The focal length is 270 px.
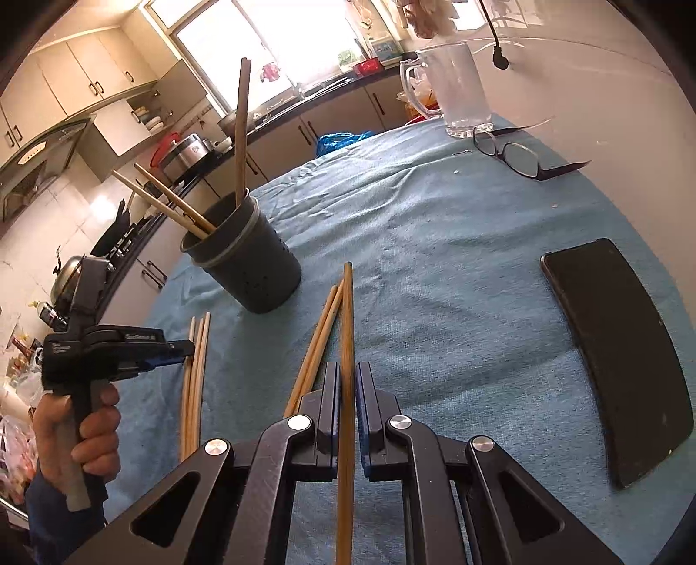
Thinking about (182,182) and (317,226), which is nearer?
(317,226)

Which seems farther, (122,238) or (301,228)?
(122,238)

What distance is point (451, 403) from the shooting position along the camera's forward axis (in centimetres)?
13.4

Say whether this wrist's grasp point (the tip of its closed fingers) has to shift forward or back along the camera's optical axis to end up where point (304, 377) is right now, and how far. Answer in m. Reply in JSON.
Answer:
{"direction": "forward", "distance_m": 0.057}

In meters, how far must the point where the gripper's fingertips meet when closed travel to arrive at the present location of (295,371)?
0.081

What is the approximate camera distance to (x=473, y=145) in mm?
288

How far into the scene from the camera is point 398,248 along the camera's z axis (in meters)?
0.231

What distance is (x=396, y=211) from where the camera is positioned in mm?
264

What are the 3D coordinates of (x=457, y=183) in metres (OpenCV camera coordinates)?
(0.124, -0.128, 0.252)

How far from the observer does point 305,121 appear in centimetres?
115.9

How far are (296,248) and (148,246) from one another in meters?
1.104

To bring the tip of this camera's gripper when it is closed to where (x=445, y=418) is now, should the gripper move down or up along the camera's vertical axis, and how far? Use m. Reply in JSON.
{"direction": "down", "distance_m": 0.029}

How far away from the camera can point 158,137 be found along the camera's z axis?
1.416 metres

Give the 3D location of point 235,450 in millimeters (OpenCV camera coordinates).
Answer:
(-32, 45, 67)

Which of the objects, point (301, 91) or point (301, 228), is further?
point (301, 91)

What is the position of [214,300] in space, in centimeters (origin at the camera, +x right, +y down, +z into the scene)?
(-17.0, 0.1, 32.4)

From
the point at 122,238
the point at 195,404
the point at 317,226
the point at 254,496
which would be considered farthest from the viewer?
the point at 122,238

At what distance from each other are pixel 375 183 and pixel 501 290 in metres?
0.226

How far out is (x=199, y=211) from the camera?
52.61 inches

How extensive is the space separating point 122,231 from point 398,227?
1.439m

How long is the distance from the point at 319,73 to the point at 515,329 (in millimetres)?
2001

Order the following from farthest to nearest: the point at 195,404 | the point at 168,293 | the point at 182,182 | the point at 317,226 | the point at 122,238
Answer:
the point at 182,182 → the point at 122,238 → the point at 168,293 → the point at 317,226 → the point at 195,404

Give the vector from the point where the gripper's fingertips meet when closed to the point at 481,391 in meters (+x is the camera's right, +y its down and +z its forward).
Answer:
(0.077, 0.015, 0.000)

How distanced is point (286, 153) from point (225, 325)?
1336mm

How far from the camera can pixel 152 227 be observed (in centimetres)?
101.7

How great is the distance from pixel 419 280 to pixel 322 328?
83mm

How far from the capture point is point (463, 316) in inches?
6.45
